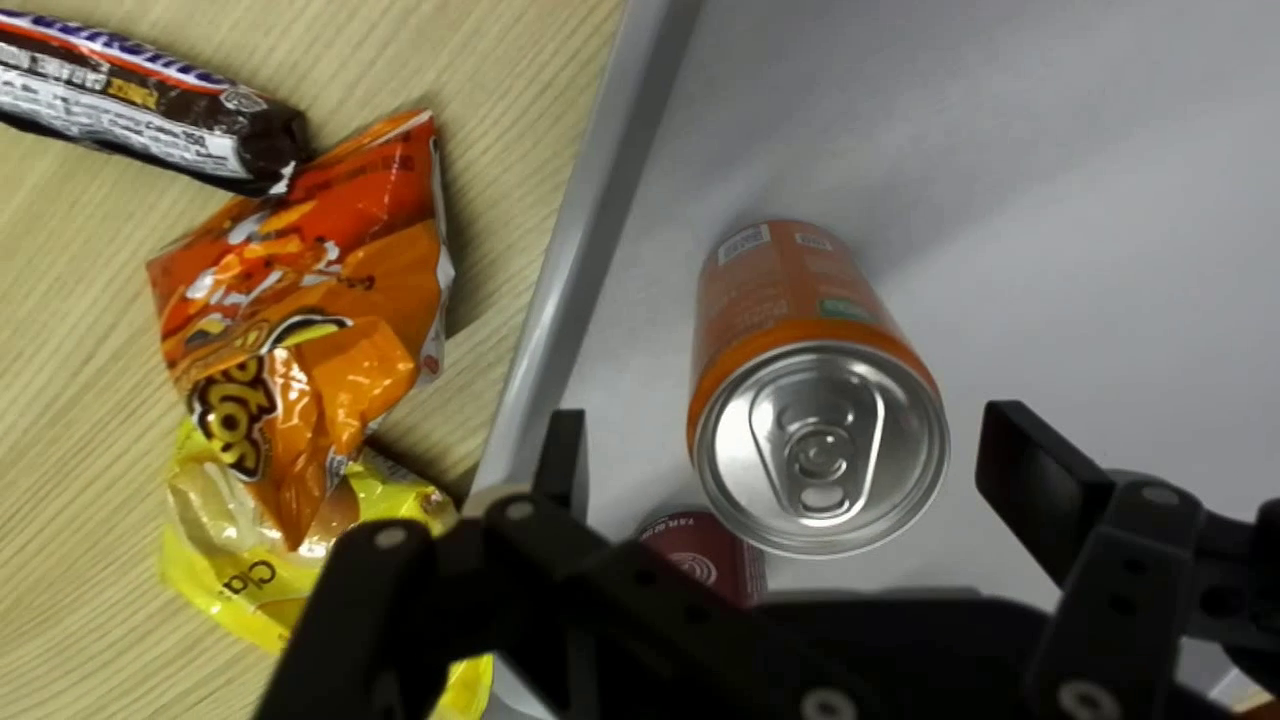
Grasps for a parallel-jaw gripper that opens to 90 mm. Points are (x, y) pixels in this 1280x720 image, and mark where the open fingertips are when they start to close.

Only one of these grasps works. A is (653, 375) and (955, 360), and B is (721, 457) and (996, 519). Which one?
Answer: A

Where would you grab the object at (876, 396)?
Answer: [[655, 423], [961, 356]]

